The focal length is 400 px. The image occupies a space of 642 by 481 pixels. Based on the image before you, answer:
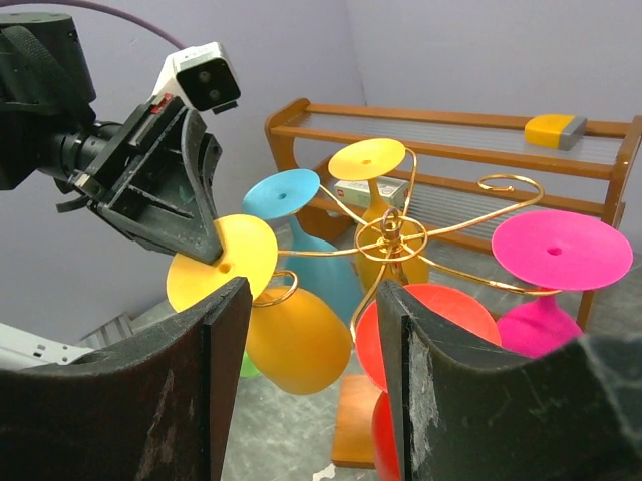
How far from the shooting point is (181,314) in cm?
10.5

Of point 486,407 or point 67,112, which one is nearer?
point 486,407

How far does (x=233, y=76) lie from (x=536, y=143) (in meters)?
0.327

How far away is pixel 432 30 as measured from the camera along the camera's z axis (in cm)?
74.0

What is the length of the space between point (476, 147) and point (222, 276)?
1.164ft

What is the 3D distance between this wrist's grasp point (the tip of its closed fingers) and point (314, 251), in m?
0.230

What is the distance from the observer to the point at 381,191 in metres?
0.609

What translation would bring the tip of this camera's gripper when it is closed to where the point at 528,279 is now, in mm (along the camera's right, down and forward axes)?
(118, 7, 77)

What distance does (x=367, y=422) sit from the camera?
0.510 meters

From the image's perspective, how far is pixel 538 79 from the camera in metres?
0.645

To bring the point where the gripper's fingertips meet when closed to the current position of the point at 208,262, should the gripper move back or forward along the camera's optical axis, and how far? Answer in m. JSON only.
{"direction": "forward", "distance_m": 0.097}

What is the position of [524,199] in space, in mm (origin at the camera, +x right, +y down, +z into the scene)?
(282, -54, 565)

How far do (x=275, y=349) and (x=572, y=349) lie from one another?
24.6cm

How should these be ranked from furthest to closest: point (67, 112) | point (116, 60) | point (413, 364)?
point (116, 60) > point (67, 112) > point (413, 364)

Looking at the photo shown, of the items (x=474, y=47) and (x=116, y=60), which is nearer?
(x=116, y=60)

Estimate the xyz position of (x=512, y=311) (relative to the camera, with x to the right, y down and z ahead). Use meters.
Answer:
(0.140, 0.056, 0.300)

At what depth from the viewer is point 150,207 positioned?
266mm

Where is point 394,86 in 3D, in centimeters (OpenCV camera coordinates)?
(15.1, -34.4, 89.5)

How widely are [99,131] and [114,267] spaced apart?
0.560 m

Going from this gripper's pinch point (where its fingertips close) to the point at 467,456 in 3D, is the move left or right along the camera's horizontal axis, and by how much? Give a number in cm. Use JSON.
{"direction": "right", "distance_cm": 2.6}

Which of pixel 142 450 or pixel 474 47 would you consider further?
pixel 474 47

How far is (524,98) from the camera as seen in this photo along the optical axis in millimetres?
680

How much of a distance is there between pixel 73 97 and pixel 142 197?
0.079m

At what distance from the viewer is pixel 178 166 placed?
0.281 meters

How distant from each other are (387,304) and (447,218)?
509 millimetres

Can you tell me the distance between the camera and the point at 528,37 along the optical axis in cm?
61.9

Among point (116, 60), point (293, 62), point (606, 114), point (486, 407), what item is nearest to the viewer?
point (486, 407)
